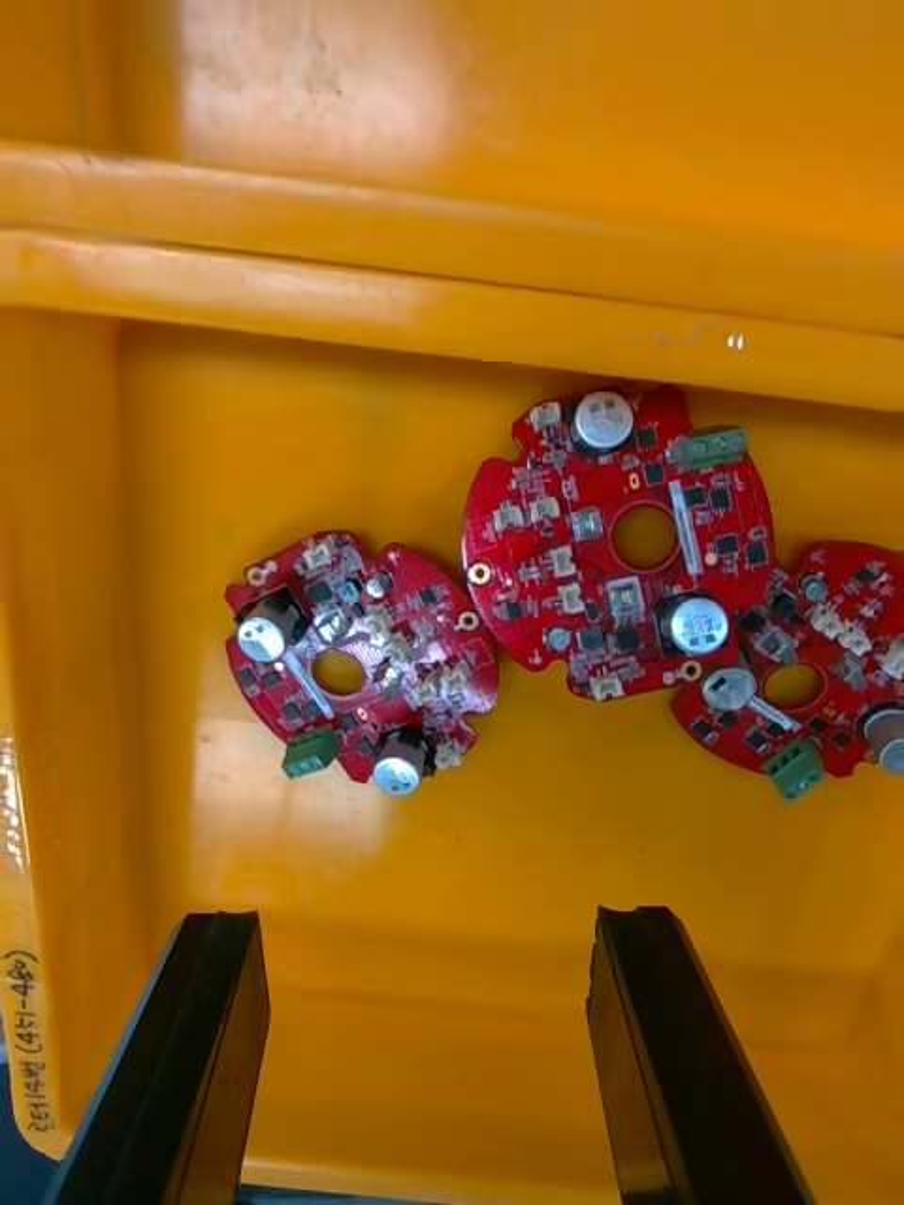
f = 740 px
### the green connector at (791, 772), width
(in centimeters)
The green connector at (791, 772): about 1.8 centimeters.

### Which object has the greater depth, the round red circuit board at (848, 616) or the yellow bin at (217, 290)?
Looks like the round red circuit board.

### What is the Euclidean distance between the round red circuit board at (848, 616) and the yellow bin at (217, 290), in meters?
It's about 0.202 meters.

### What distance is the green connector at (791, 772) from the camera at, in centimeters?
25.0 centimeters from the camera.

